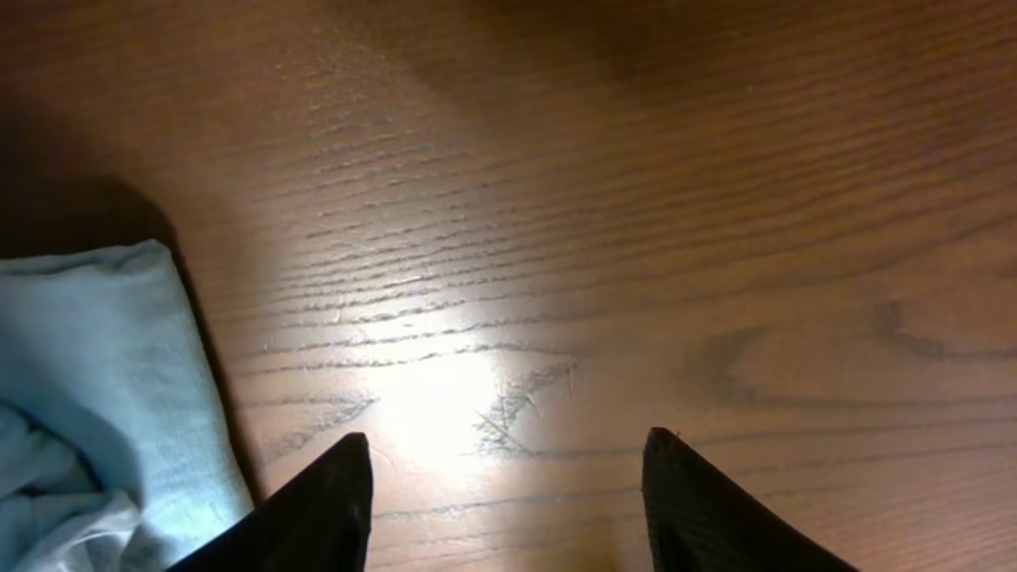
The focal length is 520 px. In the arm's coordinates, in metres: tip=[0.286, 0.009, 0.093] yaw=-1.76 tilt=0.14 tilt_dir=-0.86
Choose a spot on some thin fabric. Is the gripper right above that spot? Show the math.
Thin fabric: at (121, 483)
Where the gripper would land: (481, 286)
Error right in the image: about -0.132 m
Error up in the image: about -0.063 m
Image right, in the arm's axes = (cos(yaw), sin(yaw)) = (cos(-1.76), sin(-1.76)) = (-0.188, -0.982)
Image up, in the arm's axes = (-sin(yaw), cos(yaw)) = (0.982, -0.188)
Move = error right * image right + error up * image up = -0.132 * (-0.188, -0.982) + (-0.063) * (0.982, -0.188) = (-0.037, 0.141) m
Goal = tip + move = (0.286, 0.009) + (-0.037, 0.141) = (0.249, 0.150) m
Distance to move = sqrt((-0.037)^2 + 0.141^2) = 0.146 m
Lined up (within 0.02 m)? 0.146 >= 0.02, so no
